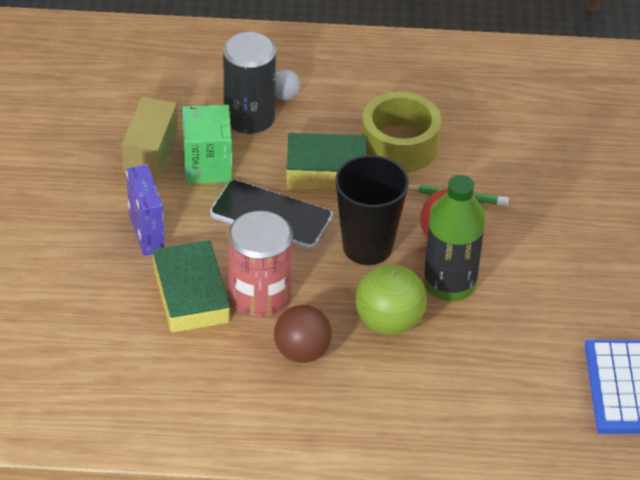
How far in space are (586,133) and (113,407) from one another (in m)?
0.740

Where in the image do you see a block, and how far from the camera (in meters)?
(150, 135), 2.404 meters

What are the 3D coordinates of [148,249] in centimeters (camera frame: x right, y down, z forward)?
(-20.6, 1.1, 232.2)

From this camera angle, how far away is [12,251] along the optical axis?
7.641 feet

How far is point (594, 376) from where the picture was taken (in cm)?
220.2

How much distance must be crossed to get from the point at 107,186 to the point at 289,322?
0.361 m

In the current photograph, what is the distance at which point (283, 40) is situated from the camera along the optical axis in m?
2.611

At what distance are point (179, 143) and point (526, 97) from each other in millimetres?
462

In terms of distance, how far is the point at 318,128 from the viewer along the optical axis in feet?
8.180

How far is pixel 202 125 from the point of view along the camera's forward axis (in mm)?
2385

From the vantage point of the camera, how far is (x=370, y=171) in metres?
2.310

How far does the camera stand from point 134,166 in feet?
7.922

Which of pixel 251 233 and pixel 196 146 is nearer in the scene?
pixel 251 233

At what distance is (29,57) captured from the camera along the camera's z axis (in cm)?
257.2

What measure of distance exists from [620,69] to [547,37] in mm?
112

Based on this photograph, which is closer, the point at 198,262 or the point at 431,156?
the point at 198,262

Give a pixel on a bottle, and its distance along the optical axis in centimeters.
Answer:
(454, 242), 222.1 centimeters

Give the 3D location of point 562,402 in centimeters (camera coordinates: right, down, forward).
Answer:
(27.5, 18.4, 219.2)
